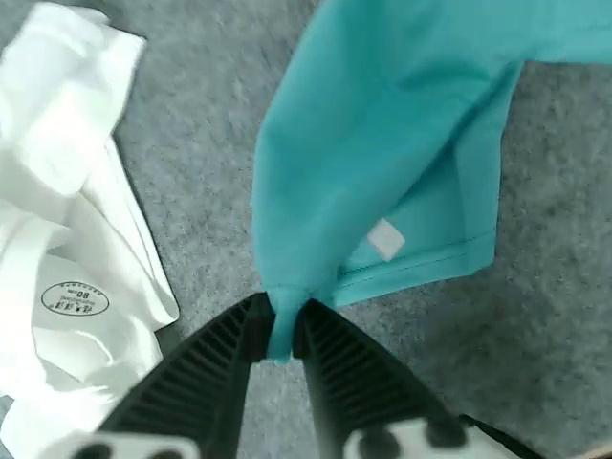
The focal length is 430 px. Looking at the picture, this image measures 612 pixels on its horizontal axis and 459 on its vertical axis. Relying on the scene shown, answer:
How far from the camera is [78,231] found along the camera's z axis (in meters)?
0.251

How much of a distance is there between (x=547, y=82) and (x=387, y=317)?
0.482 ft

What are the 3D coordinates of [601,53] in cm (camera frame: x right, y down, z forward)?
(12.8, -7.6, 18.5)

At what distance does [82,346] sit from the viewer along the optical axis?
21.3cm

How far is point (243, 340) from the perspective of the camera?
0.356ft

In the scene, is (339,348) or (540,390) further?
(540,390)

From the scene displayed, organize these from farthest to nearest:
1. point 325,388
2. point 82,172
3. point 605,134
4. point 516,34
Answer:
point 82,172 > point 605,134 > point 516,34 > point 325,388

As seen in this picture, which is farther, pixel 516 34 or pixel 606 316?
pixel 606 316

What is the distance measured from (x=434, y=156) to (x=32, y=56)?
0.660ft

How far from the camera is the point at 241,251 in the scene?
0.248 m

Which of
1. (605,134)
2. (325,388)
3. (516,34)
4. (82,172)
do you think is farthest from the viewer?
(82,172)

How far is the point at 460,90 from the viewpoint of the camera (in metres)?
0.186

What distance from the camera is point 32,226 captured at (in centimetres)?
21.8

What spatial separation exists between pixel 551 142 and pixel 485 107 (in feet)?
0.176

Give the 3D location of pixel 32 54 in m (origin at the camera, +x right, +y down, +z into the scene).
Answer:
(-0.135, -0.087, 0.214)

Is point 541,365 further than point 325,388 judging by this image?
Yes

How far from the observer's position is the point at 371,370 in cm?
9.7

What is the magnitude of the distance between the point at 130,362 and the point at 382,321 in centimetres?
13.7

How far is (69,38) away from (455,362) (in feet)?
0.860

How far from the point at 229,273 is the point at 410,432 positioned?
0.184 meters

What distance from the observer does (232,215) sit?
0.810ft

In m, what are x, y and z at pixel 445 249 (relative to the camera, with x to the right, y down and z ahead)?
(0.069, 0.009, 0.213)

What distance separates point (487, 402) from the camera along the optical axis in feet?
0.775
